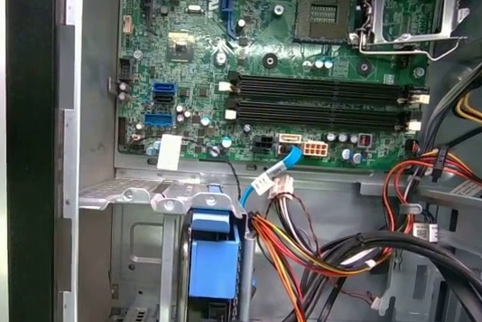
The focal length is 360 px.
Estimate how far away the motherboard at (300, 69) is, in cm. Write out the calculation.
Real size ≈ 24.0 cm
Opposite edges: (120, 61), (425, 75)
Size in the image = sqrt((425 - 120)^2 + (75 - 61)^2) = 305 px
Distance = focal length * real size / size in the image = 360 * 24.0 / 305 = 28.3 cm
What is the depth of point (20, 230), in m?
0.143
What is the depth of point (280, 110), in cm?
28.0
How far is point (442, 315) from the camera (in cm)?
30.9
